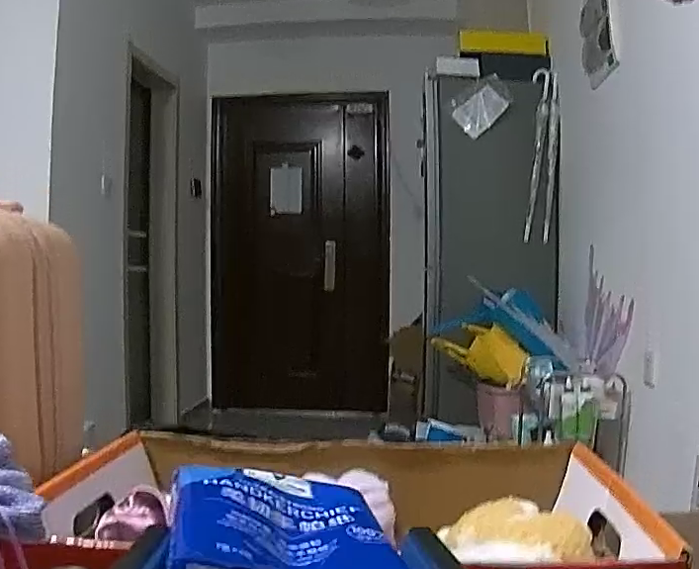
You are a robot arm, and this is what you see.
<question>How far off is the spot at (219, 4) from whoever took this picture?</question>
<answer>I'd estimate 15.2 feet.</answer>
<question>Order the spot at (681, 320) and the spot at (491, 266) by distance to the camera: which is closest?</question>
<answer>The spot at (681, 320) is closest.</answer>
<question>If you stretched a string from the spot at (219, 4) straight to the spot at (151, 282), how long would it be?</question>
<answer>I get 6.4 feet.</answer>
